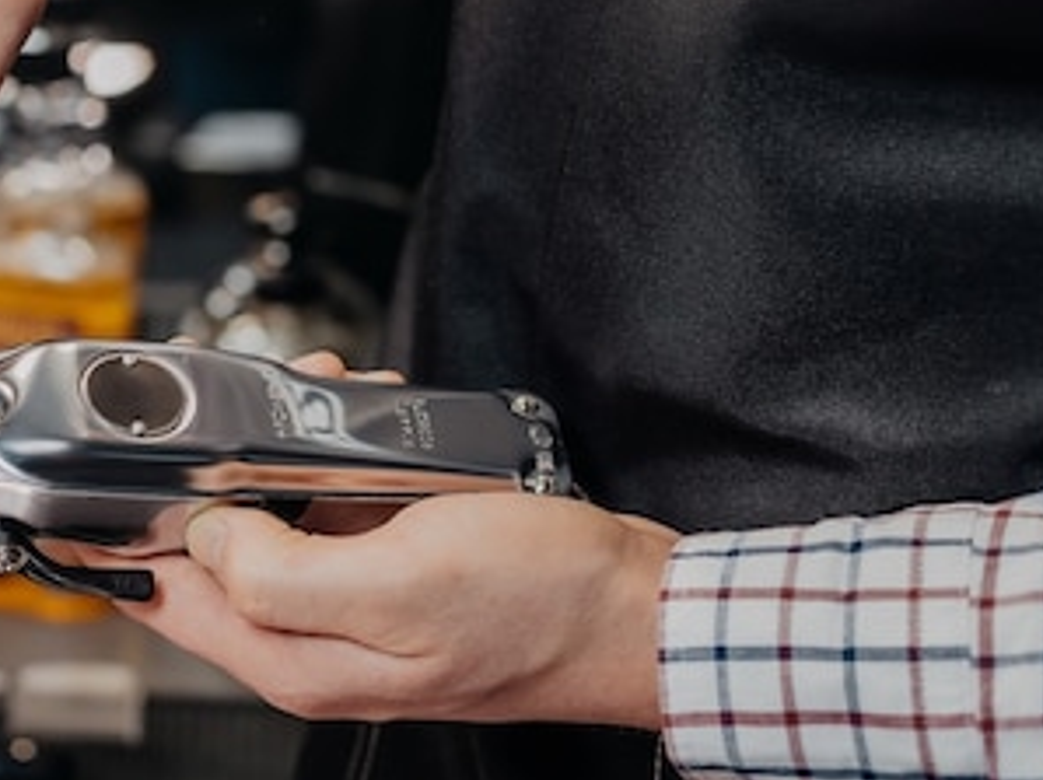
- Please report the distance between the lens and the glass bottle at x=50, y=253. Measure in millimeters. Answer in a sentence.
- Along the camera's viewing axis, the glass bottle at x=50, y=253 is 1394 millimetres out.
